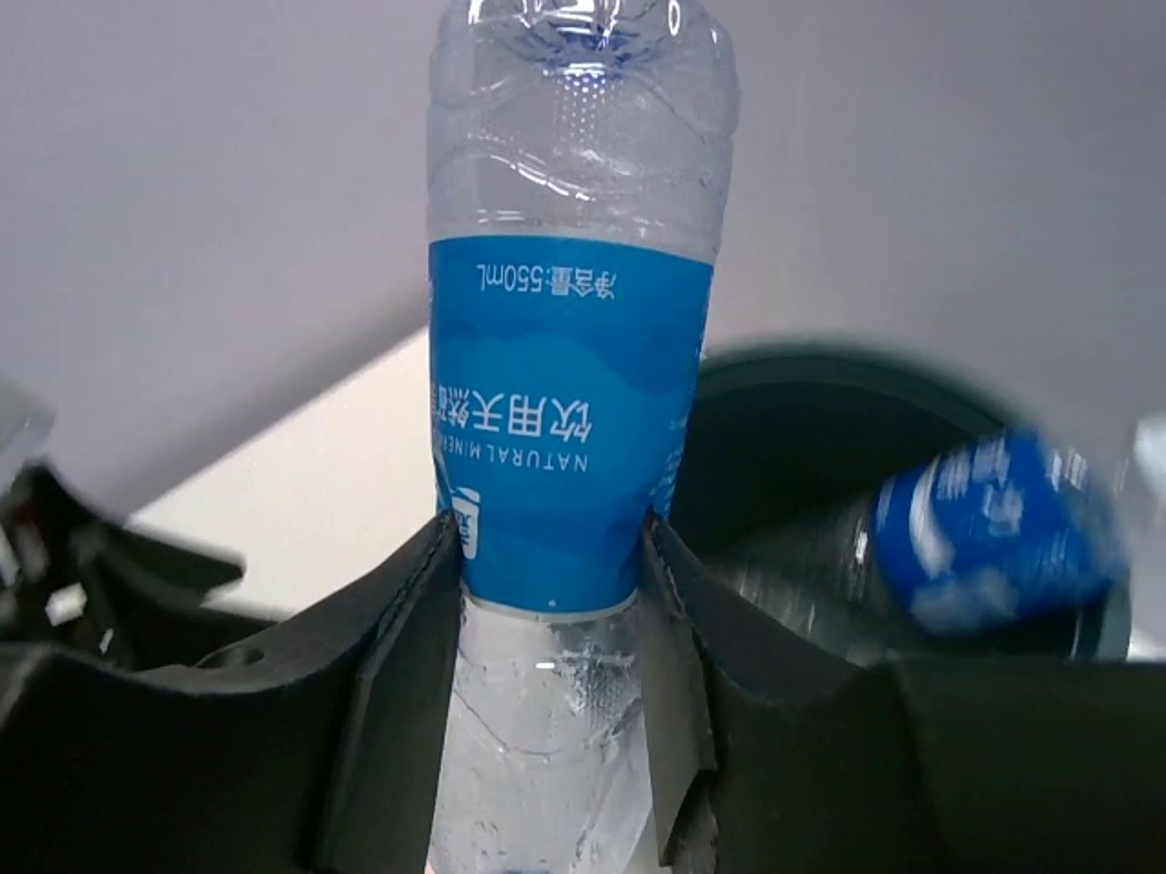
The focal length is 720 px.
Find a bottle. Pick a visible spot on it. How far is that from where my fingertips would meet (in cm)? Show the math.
Where the fingertips would meet: at (553, 527), depth ~ 14.9 cm
Bottle: at (585, 117), depth ~ 12.8 cm
Ahead = object depth - fingertip depth = 12.8 - 14.9 = -2.1 cm
Right of the fingertips ~ 0.7 cm
Down from the fingertips ~ -7.6 cm
Total distance = sqrt(ahead**2 + right**2 + down**2) = sqrt((-2.1)**2 + 0.7**2 + (-7.6)**2) = 7.9 cm
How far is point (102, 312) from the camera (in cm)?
62.5
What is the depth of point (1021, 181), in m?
0.376
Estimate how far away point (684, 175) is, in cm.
13.5
